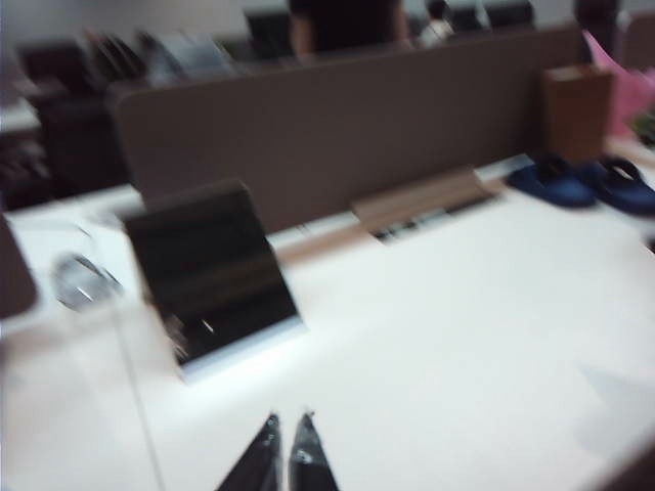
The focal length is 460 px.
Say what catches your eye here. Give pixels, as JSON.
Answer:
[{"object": "mirror", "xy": [210, 270]}]

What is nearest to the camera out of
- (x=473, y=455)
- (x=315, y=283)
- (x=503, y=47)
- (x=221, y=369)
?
(x=473, y=455)

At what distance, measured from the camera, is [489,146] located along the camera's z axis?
119.7cm

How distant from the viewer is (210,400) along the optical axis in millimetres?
598

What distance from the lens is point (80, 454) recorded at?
0.541 meters

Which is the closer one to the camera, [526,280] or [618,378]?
[618,378]

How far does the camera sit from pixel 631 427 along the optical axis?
0.496 meters

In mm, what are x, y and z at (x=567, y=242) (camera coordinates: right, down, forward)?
(438, -7, 884)

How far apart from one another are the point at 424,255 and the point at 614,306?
323 mm

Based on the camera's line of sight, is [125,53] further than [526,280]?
Yes

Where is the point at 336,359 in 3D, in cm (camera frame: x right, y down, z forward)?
(0.0, 15.7, 64.4)

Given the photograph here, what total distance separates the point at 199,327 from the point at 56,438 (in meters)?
0.213

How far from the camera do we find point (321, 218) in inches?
40.74

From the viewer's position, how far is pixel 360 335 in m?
0.686

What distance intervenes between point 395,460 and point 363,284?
0.361 meters

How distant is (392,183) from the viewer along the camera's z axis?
1092mm

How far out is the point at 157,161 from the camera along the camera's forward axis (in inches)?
32.11

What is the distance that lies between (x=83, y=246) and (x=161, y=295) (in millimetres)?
559
